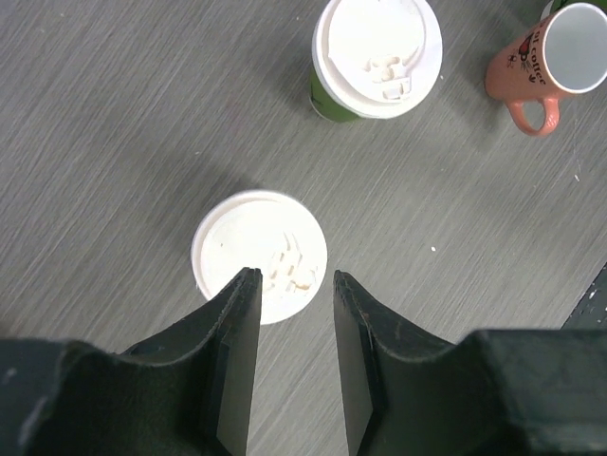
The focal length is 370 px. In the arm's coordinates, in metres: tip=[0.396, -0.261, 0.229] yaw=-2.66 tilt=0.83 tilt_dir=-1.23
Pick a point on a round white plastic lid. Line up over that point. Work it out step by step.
Round white plastic lid: at (260, 228)
Spot straight below the gripper: (275, 249)
Error right in the picture ≈ -0.010 m
Error up in the picture ≈ 0.014 m
Picture right, in the arm's axes = (cos(yaw), sin(yaw)) = (cos(-2.66), sin(-2.66)) = (-0.886, -0.463)
Picture up, in the arm's axes = (-sin(yaw), cos(yaw)) = (0.463, -0.886)
Move = error right × picture right + error up × picture up = -0.010 × (-0.886, -0.463) + 0.014 × (0.463, -0.886) = (0.015, -0.008) m
Target = tip + move = (0.396, -0.261) + (0.015, -0.008) = (0.411, -0.269) m
Distance to move = √(0.015² + (-0.008)²) = 0.017 m
Lined up before the move (within 0.02 m)? 0.017 < 0.02, so yes
